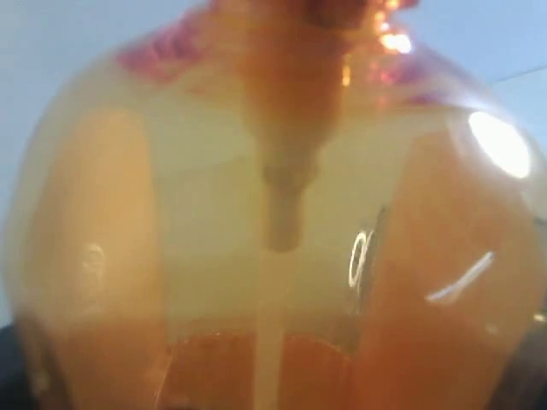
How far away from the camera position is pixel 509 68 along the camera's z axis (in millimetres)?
652

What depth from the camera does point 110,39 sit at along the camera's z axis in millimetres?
382

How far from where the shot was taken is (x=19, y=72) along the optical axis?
354 mm

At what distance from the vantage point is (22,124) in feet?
1.229

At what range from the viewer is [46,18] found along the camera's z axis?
1.135 ft

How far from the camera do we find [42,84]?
36.8 centimetres

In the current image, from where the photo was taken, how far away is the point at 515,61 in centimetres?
65.2

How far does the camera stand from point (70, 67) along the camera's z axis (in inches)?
14.75

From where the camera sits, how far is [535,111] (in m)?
0.592
